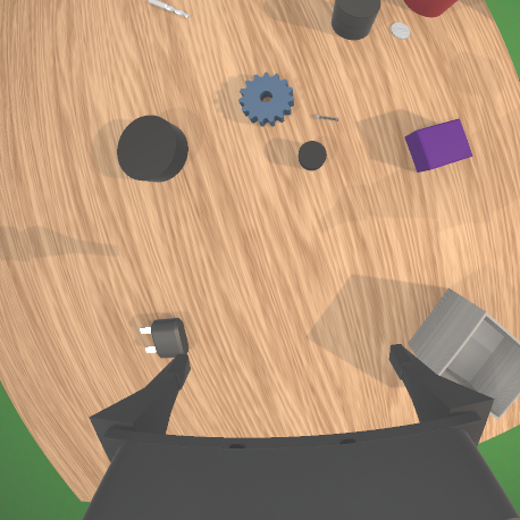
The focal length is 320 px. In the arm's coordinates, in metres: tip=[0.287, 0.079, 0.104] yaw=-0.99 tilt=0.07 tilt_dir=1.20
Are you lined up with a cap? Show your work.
Cap: pixel (312, 156)
Going straight down, the gripper lands at: (293, 284)
Offset right in the image ≈ 0.022 m
Offset up in the image ≈ 0.117 m
Image right, in the arm's axes = (cos(yaw), sin(yaw)) = (cos(-0.99), sin(-0.99)) = (0.549, -0.836)
Image up, in the arm's axes = (-sin(yaw), cos(yaw)) = (0.836, 0.549)
Move = offset right * image right + offset up * image up = 0.022 * (0.549, -0.836) + 0.117 * (0.836, 0.549) = (0.110, 0.046) m
Goal = tip + move = (0.287, 0.079) + (0.110, 0.046) = (0.397, 0.125) m
Length of the move = sqrt(0.110^2 + 0.046^2) = 0.119 m
Lined up (within 0.02 m)? 0.119 >= 0.02, so no
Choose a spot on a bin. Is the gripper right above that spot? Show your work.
Bin: pixel (479, 357)
Going straight down, the gripper lands at: (293, 284)
Offset right in the image ≈ 0.211 m
Offset up in the image ≈ -0.094 m
Image right, in the arm's axes = (cos(yaw), sin(yaw)) = (cos(-0.99), sin(-0.99)) = (0.549, -0.836)
Image up, in the arm's axes = (-sin(yaw), cos(yaw)) = (0.836, 0.549)
Move = offset right * image right + offset up * image up = 0.211 * (0.549, -0.836) + (-0.094) * (0.836, 0.549) = (0.037, -0.228) m
Goal = tip + move = (0.287, 0.079) + (0.037, -0.228) = (0.324, -0.149) m
Length of the move = sqrt(0.037^2 + (-0.228)^2) = 0.231 m
Lined up (within 0.02 m)? 0.231 >= 0.02, so no
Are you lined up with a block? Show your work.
Block: pixel (438, 145)
Going straight down, the gripper lands at: (293, 284)
Offset right in the image ≈ 0.131 m
Offset up in the image ≈ 0.126 m
Image right, in the arm's axes = (cos(yaw), sin(yaw)) = (cos(-0.99), sin(-0.99)) = (0.549, -0.836)
Image up, in the arm's axes = (-sin(yaw), cos(yaw)) = (0.836, 0.549)
Move = offset right * image right + offset up * image up = 0.131 * (0.549, -0.836) + 0.126 * (0.836, 0.549) = (0.177, -0.040) m
Goal = tip + move = (0.287, 0.079) + (0.177, -0.040) = (0.464, 0.039) m
Length of the move = sqrt(0.177^2 + (-0.040)^2) = 0.181 m
Lined up (within 0.02 m)? 0.181 >= 0.02, so no
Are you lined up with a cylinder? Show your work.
Cylinder: pixel (152, 149)
Going straight down, the gripper lands at: (293, 284)
Offset right in the image ≈ -0.117 m
Offset up in the image ≈ 0.134 m
Image right, in the arm's axes = (cos(yaw), sin(yaw)) = (cos(-0.99), sin(-0.99)) = (0.549, -0.836)
Image up, in the arm's axes = (-sin(yaw), cos(yaw)) = (0.836, 0.549)
Move = offset right * image right + offset up * image up = -0.117 * (0.549, -0.836) + 0.134 * (0.836, 0.549) = (0.048, 0.171) m
Goal = tip + move = (0.287, 0.079) + (0.048, 0.171) = (0.335, 0.250) m
Length of the move = sqrt(0.048^2 + 0.171^2) = 0.178 m
Lined up (within 0.02 m)? 0.178 >= 0.02, so no
